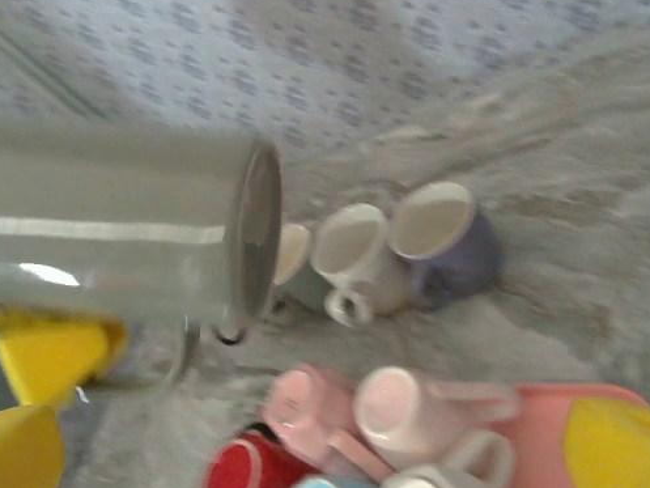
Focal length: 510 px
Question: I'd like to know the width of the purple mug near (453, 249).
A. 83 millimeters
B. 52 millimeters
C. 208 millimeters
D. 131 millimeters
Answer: A

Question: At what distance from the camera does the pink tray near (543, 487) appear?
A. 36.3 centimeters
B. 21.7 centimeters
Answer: A

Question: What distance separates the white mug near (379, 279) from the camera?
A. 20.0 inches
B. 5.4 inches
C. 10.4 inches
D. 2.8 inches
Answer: A

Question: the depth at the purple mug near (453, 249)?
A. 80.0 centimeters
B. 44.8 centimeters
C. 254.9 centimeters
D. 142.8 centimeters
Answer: B

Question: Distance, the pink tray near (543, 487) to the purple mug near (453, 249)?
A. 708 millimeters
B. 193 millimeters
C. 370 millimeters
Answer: B

